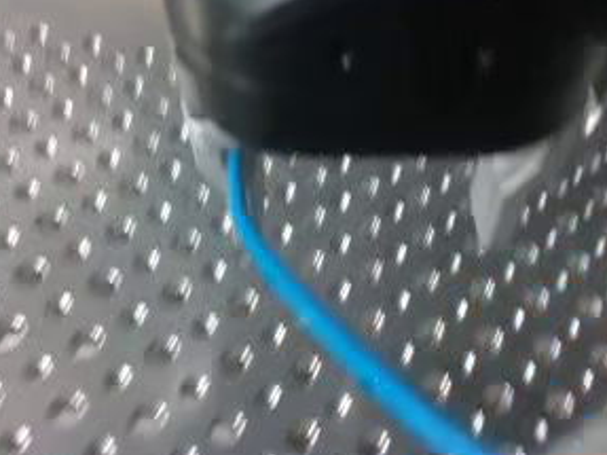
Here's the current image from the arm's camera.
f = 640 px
pixel column 20, row 420 depth value:
16.2cm
3D distance between pixel column 267, row 411 and pixel column 195, row 390:
2.1cm
sensor-to-pixel column 195, row 445 distance:
16.6cm
Euclidean distance pixel column 108, row 3 to pixel column 51, row 413:
20.5cm
camera range to pixel column 108, row 3:
30.2cm
pixel column 195, row 390 distance from lens:
17.6cm
sensor-to-pixel column 163, row 390 distance:
17.5cm
